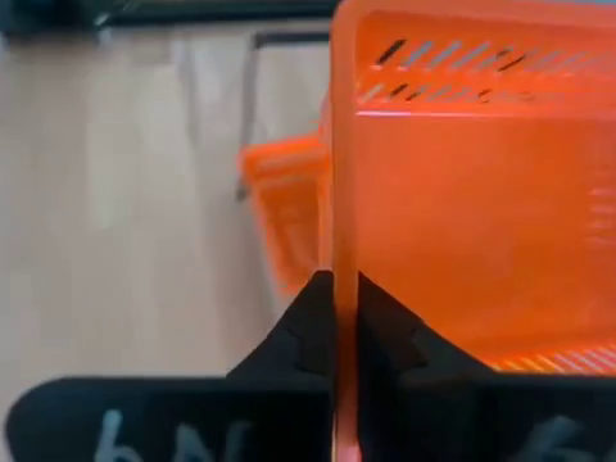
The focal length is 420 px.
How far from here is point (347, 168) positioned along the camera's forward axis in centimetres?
9.7

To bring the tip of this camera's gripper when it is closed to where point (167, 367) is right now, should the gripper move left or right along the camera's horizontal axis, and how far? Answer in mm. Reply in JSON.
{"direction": "left", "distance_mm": 118}

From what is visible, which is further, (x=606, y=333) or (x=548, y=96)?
(x=606, y=333)

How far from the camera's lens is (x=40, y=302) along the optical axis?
32.5cm

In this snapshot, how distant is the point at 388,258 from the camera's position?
0.614 feet

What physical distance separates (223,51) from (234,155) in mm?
150

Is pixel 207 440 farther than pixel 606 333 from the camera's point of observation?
No

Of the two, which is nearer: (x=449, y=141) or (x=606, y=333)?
(x=449, y=141)

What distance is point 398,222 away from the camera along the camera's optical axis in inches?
7.38

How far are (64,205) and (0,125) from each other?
115 millimetres

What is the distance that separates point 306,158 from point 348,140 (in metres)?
0.239

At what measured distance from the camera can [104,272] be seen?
34.6cm

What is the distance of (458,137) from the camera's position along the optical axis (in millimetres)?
192

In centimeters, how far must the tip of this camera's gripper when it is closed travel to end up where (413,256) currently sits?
9.2

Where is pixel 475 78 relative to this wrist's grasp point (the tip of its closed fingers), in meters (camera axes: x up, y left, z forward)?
(0.077, -0.059, 0.051)

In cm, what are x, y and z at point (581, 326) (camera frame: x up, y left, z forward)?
(-4.8, -13.8, 21.5)

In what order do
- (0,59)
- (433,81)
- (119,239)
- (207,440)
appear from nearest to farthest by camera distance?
(207,440) → (433,81) → (119,239) → (0,59)

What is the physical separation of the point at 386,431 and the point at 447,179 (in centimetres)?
15.0

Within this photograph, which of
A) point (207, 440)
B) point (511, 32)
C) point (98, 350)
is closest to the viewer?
point (207, 440)

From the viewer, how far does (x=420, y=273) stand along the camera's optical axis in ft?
0.630

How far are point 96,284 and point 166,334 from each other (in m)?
0.074

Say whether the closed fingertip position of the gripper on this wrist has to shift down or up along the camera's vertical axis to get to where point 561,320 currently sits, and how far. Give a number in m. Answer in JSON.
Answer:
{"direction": "down", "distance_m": 0.026}

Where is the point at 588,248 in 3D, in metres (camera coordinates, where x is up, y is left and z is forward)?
(-0.009, -0.140, 0.213)

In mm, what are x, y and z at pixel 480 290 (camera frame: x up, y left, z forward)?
(-28, -82, 201)

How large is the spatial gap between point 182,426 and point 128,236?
36.4 cm

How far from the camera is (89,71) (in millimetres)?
435

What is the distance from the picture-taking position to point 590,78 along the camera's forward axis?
0.557 feet
